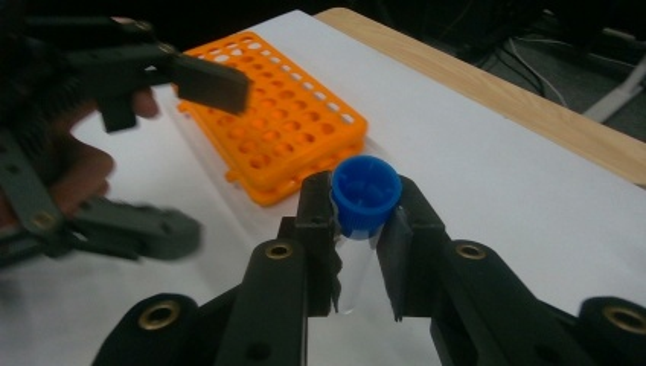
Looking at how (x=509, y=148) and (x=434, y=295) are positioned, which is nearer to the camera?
(x=434, y=295)

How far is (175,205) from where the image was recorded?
314 millimetres

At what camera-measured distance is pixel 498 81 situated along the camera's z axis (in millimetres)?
450

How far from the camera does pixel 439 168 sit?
12.94 inches

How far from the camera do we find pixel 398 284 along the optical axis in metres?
0.080

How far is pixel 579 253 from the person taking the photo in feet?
0.863

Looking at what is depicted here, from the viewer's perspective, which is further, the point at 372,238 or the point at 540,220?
the point at 540,220

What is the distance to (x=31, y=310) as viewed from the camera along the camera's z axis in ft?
0.843

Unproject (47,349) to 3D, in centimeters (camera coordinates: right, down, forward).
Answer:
(-19.8, 12.1, 23.8)

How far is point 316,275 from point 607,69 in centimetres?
196.8

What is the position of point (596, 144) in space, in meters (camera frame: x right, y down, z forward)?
(0.306, -0.043, 0.367)

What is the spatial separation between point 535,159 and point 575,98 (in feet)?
4.504

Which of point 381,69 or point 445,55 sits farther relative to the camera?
point 445,55

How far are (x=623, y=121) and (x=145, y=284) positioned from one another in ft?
5.463

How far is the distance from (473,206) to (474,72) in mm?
258

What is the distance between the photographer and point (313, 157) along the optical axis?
0.284m

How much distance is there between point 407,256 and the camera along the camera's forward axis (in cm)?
7.5
